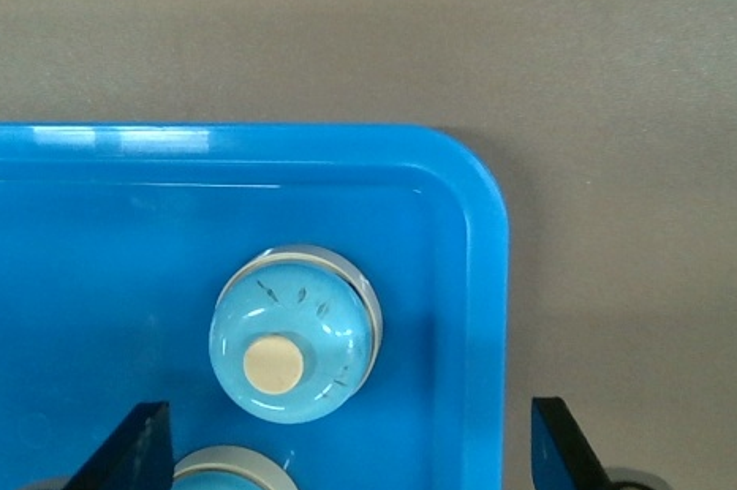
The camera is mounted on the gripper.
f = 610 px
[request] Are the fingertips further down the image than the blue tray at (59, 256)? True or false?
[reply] true
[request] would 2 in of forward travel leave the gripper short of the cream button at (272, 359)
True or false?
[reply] false
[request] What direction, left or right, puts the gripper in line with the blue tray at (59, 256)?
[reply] left
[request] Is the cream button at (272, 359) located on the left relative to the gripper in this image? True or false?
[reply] true
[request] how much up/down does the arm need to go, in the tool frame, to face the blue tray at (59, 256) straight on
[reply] up by 0.8 in
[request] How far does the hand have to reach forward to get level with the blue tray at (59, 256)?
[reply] about 3.5 in
